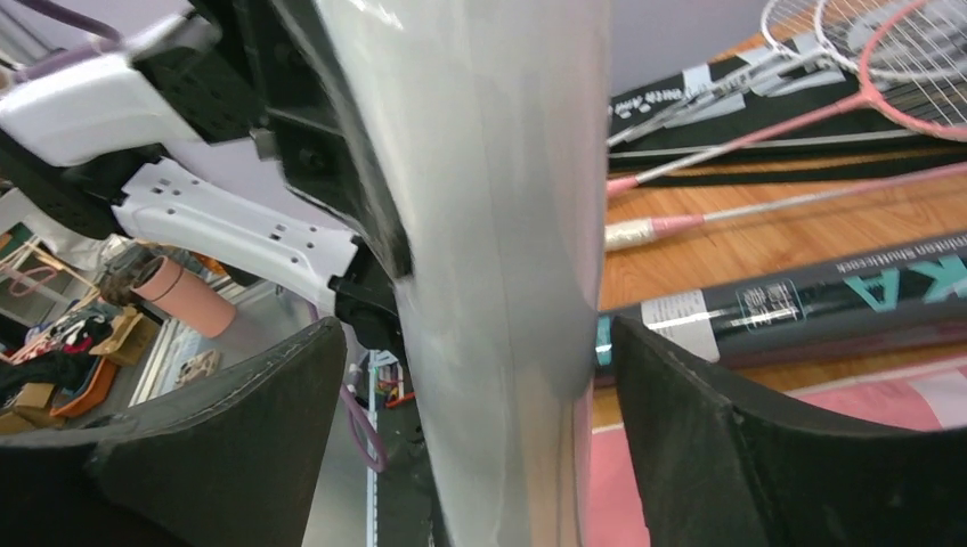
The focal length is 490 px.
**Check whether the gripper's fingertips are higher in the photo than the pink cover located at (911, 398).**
Yes.

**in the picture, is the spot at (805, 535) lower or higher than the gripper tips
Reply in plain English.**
In the picture, the spot at (805, 535) appears lower than the gripper tips.

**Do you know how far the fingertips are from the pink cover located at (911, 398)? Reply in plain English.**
12.1 inches in a straight line.

